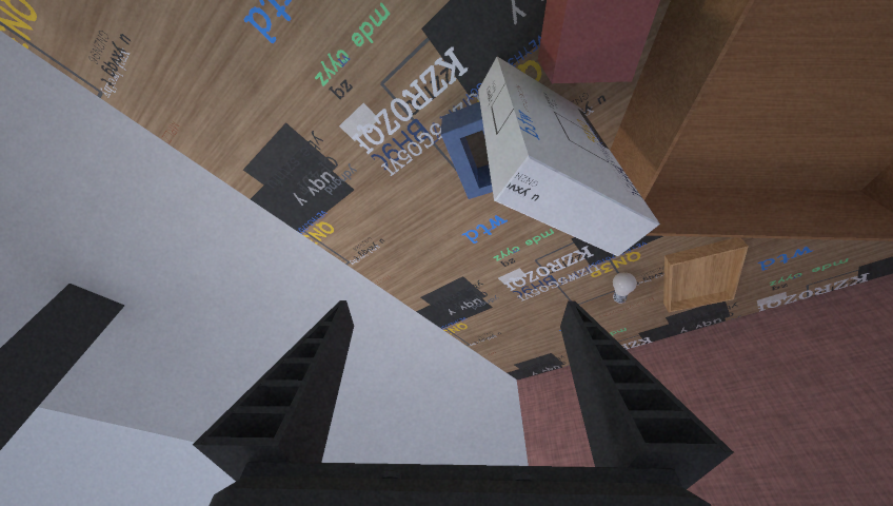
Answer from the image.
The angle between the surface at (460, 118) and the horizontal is 90 degrees.
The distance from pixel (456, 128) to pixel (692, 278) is 0.393 m.
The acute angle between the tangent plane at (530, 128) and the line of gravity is 0 degrees.
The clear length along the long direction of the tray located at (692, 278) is 0.107 m.
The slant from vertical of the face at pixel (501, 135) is 0 degrees.
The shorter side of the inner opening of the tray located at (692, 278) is 0.075 m.
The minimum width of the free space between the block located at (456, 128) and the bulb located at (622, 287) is 0.226 m.
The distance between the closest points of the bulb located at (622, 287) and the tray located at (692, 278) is 0.039 m.
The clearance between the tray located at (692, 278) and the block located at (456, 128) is 0.251 m.
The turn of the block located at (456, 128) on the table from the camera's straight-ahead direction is 23 degrees.
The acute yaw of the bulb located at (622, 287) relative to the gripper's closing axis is 81 degrees.
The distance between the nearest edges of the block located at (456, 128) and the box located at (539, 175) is 0.005 m.
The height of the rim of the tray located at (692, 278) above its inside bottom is 0.014 m.
